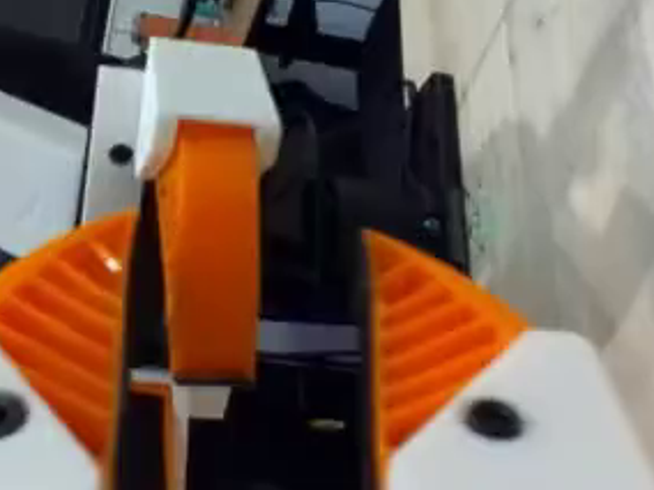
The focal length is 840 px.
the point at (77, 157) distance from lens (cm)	28.9
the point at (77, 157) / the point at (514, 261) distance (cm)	21.2
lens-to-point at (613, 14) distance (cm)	35.0
